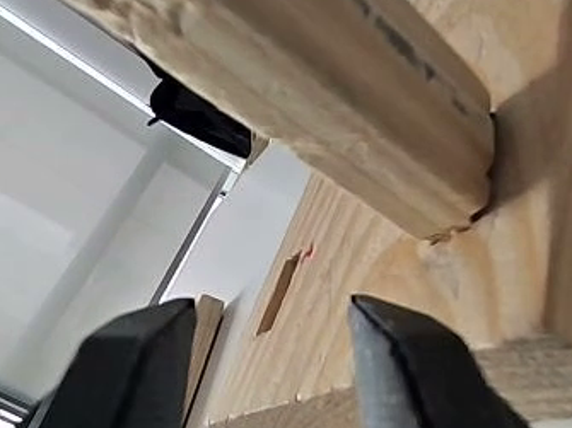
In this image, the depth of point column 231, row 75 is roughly 0.106 metres.
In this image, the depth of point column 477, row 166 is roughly 0.126 metres.
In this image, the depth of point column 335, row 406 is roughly 0.144 metres.
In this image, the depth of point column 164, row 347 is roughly 0.074 metres.
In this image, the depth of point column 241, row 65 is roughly 0.104 metres.
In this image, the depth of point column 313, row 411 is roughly 0.154 metres.
